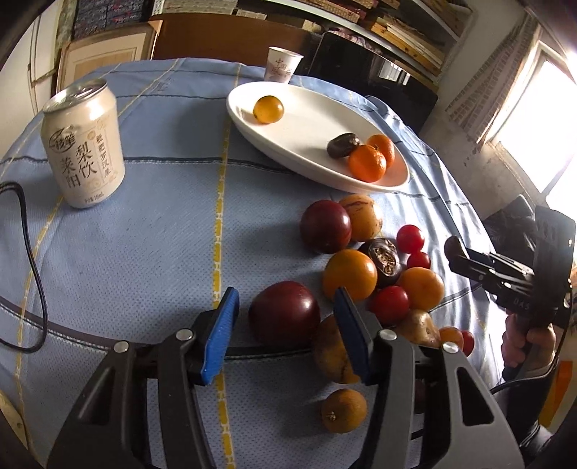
please estimate depth for the spot at x=292, y=199
=> ~7.8 inches
How much is the distance from the spot at x=439, y=214 to the spot at x=315, y=52?
=> ~43.7 inches
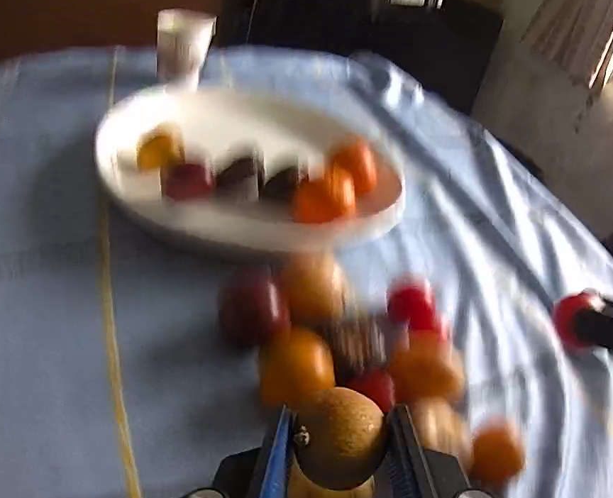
please estimate depth for the spot at x=599, y=118
=> ~49.6 inches
How much is the distance from the spot at x=324, y=40 to the spot at x=190, y=340?
=> ~50.5 inches
